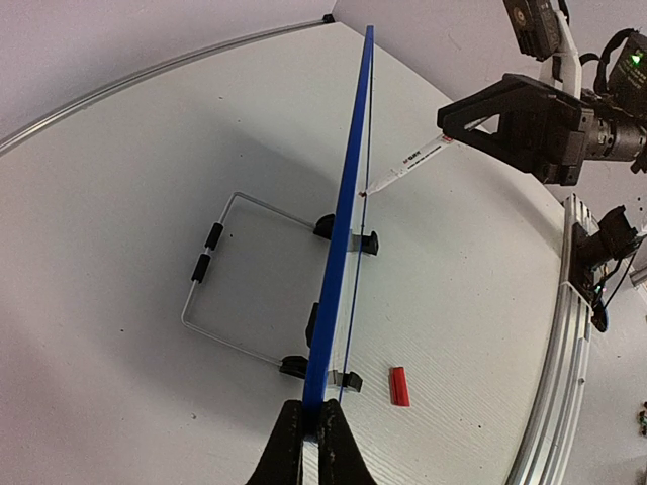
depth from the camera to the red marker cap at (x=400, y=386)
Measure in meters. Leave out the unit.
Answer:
0.313
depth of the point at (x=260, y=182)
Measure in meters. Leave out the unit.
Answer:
0.395
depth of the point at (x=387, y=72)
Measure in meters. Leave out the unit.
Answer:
0.660
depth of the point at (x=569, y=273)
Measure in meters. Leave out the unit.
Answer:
0.509
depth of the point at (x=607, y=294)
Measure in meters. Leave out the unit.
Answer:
0.539
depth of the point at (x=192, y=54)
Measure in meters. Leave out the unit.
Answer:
0.502
